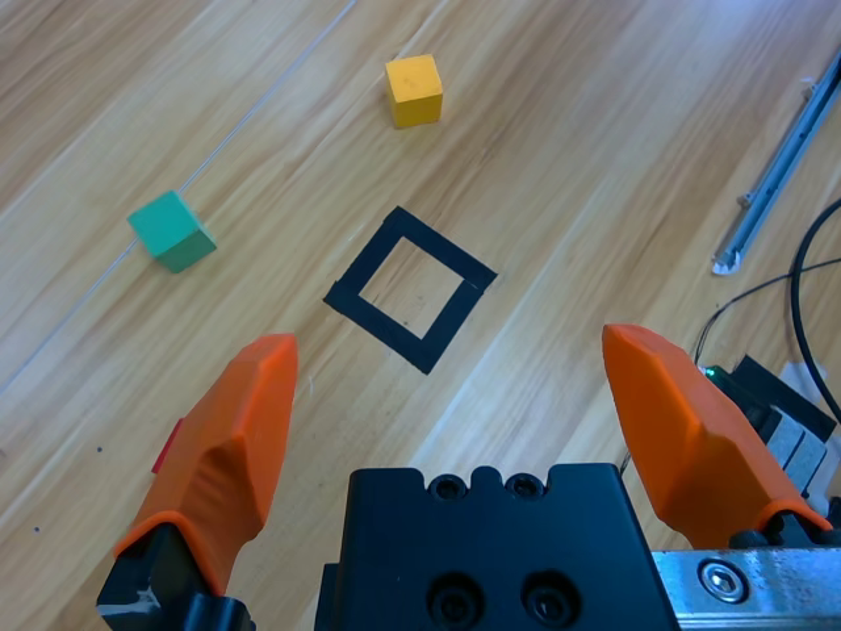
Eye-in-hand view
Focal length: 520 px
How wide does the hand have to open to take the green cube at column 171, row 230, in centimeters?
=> Looks like 4.3 cm.
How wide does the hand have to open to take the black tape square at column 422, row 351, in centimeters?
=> Looks like 10.1 cm.
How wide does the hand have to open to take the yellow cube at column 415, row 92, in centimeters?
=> Looks like 4.2 cm.
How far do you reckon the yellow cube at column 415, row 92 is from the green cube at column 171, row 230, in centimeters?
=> Best guess: 21.8 cm.
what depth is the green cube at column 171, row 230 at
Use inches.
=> It's 15.0 in away.
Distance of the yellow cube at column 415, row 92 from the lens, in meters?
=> 0.415 m or so.
